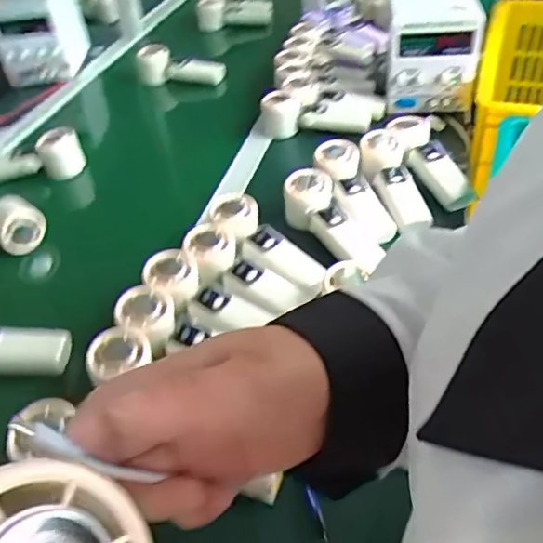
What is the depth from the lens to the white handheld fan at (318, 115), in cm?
87.4
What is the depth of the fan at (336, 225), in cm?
67.1
